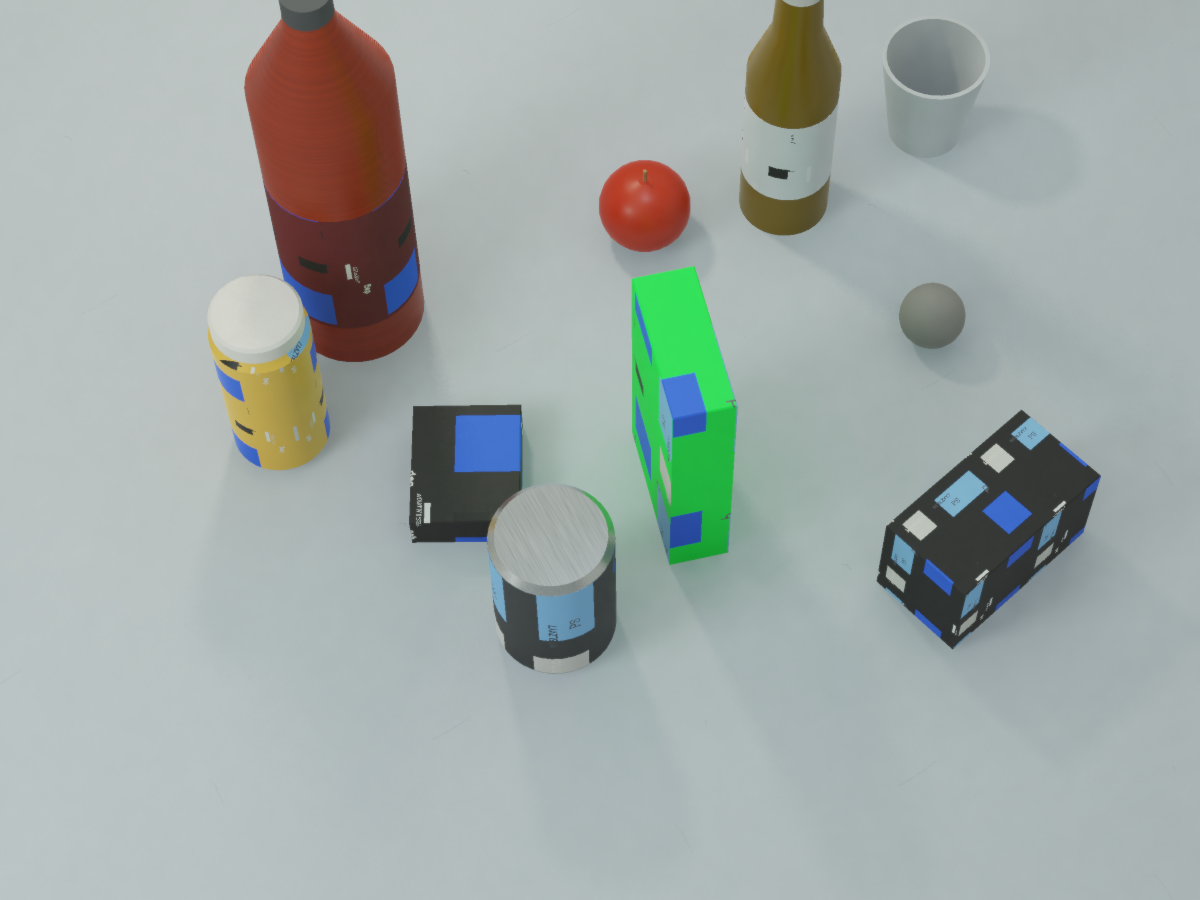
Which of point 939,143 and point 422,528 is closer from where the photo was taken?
point 422,528

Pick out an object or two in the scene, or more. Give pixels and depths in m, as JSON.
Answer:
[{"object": "bottle", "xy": [337, 180], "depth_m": 1.472}, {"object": "box", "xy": [682, 414], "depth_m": 1.411}]

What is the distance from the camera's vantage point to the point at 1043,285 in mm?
1663

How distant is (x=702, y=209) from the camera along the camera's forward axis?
66.86 inches

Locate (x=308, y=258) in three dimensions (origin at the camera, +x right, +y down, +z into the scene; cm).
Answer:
(-17.9, -11.8, 154.4)

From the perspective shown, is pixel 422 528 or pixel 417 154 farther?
pixel 417 154

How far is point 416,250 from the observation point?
1.60 meters

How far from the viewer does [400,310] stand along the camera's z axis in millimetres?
1613

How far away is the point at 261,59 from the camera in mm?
1439

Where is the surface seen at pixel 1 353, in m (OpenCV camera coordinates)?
(-0.392, -0.063, 1.646)

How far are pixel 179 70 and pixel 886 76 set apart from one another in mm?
496

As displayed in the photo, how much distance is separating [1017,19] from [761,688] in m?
0.56

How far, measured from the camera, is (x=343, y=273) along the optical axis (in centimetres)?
155.2

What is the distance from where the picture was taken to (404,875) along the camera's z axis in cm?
145.7

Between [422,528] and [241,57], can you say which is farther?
[241,57]

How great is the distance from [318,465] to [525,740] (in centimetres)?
23.4

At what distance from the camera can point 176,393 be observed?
5.342 feet

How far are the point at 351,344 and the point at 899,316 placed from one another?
355 mm
